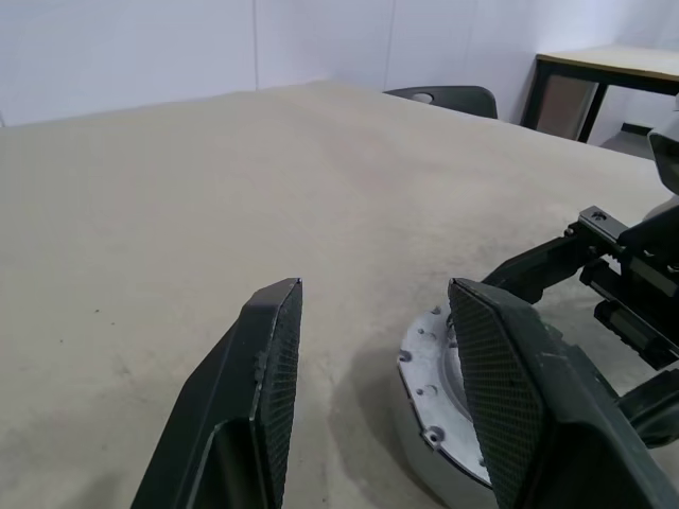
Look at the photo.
The range from the camera to point (307, 249) is 311 mm.
The distance between the camera and point (399, 304) comes out to 262 mm.
Point (68, 371) has a depth from the camera of 205 mm.
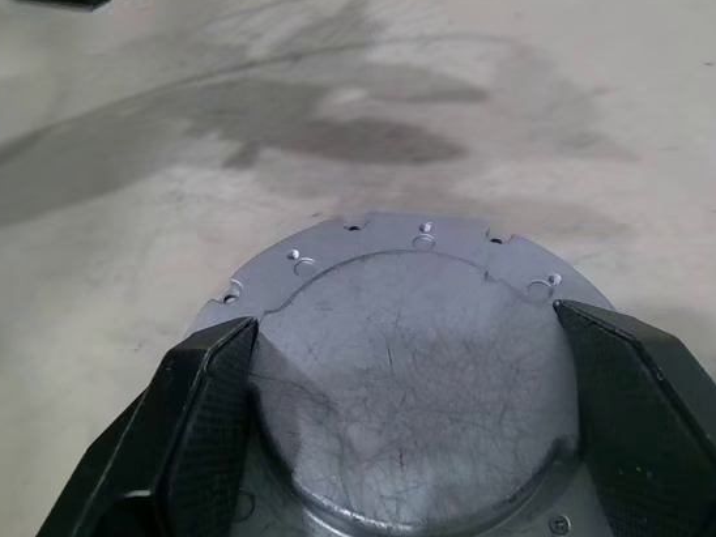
The range from the camera to point (386, 488) is 83 mm.
The distance between the camera and point (426, 119) comes out to 209 mm.
Point (200, 115) has a depth from the camera of 230 mm.
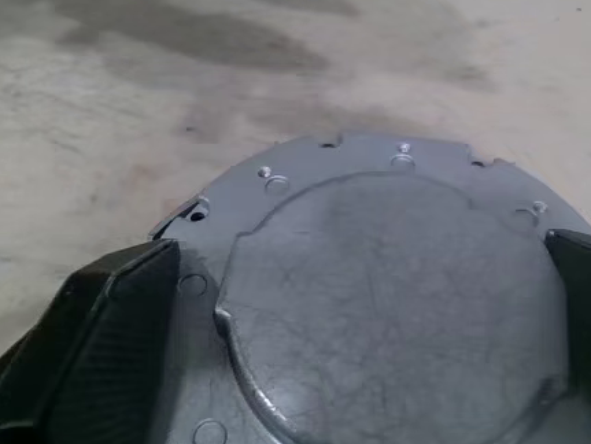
The range from the camera to point (486, 389) is 82 mm.
The distance between the camera and point (125, 143) comes out to 161 mm.
Point (417, 2) has a depth from the camera of 220 mm.
